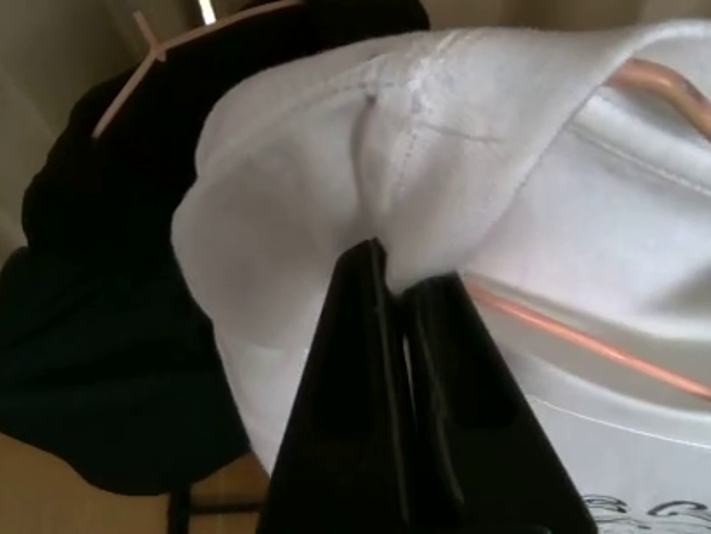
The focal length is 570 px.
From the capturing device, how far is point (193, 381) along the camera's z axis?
0.45m

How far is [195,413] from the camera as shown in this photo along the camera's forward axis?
484 mm

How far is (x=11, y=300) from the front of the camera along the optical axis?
1.035ft

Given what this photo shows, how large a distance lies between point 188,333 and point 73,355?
7.8 cm

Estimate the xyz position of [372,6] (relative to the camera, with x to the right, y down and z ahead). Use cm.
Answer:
(1.2, -18.3, 39.6)

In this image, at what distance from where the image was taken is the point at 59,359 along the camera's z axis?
0.35m

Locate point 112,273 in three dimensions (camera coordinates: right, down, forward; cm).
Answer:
(-14.8, 0.4, 33.6)

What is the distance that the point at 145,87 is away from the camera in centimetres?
30.8

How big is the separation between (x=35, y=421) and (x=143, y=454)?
13.6 cm

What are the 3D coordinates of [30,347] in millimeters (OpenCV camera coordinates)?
(-197, 49, 332)

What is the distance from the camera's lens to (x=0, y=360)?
0.33m

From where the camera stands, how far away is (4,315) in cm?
31.8

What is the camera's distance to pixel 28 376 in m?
0.34

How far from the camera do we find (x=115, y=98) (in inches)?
11.98
